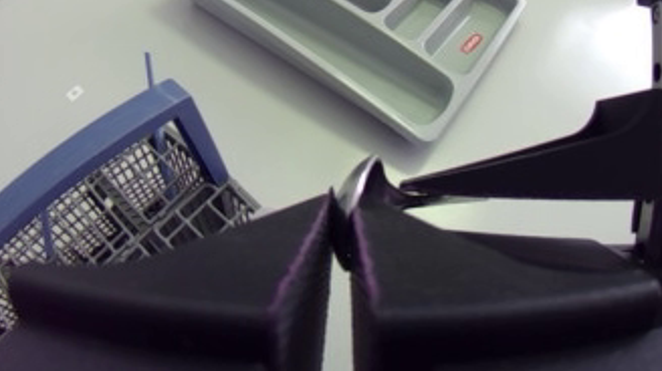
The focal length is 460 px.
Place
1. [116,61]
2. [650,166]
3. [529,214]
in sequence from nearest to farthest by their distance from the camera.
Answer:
[650,166] < [529,214] < [116,61]

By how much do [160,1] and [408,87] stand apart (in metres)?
0.325

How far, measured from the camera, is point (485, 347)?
0.043 metres

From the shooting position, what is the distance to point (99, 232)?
0.826 feet

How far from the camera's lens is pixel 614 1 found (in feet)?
1.949

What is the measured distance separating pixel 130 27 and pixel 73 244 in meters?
0.338

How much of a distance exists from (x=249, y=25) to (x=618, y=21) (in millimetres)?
550

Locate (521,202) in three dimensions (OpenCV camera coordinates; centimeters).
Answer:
(18.6, 2.3, 42.5)

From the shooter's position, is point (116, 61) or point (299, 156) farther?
point (116, 61)

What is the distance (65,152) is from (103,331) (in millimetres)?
150

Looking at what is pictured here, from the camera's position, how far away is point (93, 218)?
0.834 ft

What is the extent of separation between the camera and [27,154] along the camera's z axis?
39.6 cm

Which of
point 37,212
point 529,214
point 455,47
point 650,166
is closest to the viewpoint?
point 650,166

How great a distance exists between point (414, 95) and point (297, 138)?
0.132 metres

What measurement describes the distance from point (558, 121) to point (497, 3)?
18.6 centimetres

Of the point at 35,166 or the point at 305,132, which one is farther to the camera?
the point at 305,132

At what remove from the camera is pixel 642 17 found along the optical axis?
58.2cm

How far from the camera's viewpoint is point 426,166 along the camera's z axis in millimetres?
430

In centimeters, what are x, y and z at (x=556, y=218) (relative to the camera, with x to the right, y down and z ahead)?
(21.7, 4.1, 41.1)

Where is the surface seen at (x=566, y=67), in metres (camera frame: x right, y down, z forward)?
(0.297, -0.137, 0.509)

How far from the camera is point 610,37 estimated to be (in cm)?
54.7

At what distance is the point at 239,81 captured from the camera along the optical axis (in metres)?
0.460
